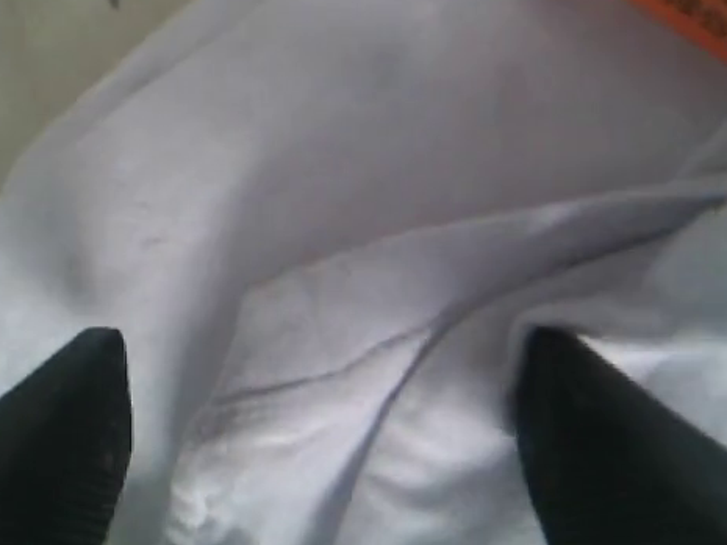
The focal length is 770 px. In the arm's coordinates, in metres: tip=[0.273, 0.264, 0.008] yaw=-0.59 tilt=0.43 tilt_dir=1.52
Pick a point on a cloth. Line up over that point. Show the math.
Cloth: pixel (408, 146)
Spot straight below the gripper: (325, 370)
Offset right in the image ≈ 0.012 m
Offset up in the image ≈ 0.037 m
Image right, in the arm's axes = (cos(yaw), sin(yaw)) = (cos(-0.59), sin(-0.59)) = (0.831, -0.556)
Image up, in the arm's axes = (-sin(yaw), cos(yaw)) = (0.556, 0.831)
Move = offset right * image right + offset up * image up = 0.012 * (0.831, -0.556) + 0.037 * (0.556, 0.831) = (0.031, 0.024) m
Goal = tip + move = (0.273, 0.264) + (0.031, 0.024) = (0.304, 0.288) m
Length of the move = sqrt(0.031^2 + 0.024^2) = 0.039 m
Already lined up (within 0.02 m)? 0.039 >= 0.02, so no
